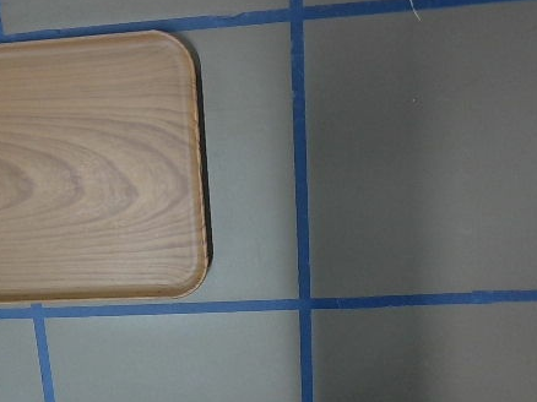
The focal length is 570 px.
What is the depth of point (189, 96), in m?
0.46
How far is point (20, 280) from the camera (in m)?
0.51
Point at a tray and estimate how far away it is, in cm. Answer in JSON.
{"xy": [28, 172], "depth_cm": 48.5}
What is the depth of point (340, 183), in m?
0.46
